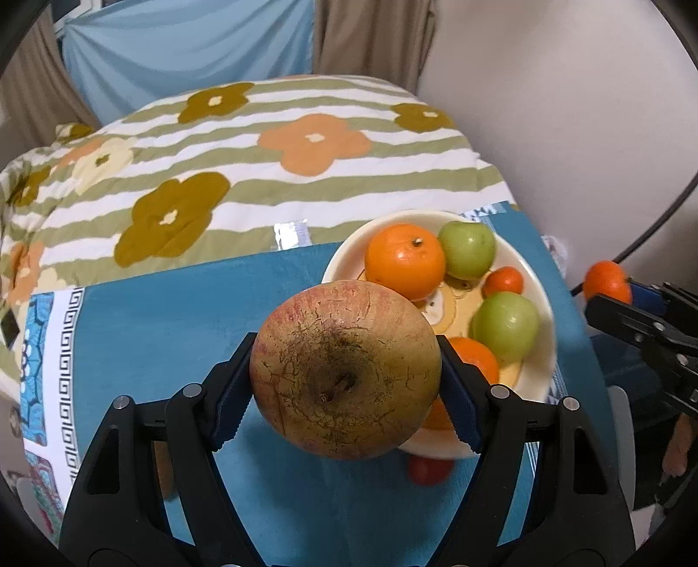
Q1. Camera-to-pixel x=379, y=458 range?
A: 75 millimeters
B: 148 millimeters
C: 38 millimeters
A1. B

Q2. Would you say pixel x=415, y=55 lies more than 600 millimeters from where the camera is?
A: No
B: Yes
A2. B

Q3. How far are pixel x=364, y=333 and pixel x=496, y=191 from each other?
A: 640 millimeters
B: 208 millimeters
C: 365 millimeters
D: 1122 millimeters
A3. A

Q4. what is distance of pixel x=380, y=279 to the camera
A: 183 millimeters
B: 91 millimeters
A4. A

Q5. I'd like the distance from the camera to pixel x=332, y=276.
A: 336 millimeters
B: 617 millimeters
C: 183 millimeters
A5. C

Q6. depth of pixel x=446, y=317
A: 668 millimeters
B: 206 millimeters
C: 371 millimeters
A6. B

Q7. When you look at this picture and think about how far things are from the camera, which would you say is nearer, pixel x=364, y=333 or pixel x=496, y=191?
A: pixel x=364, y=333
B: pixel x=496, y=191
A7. A

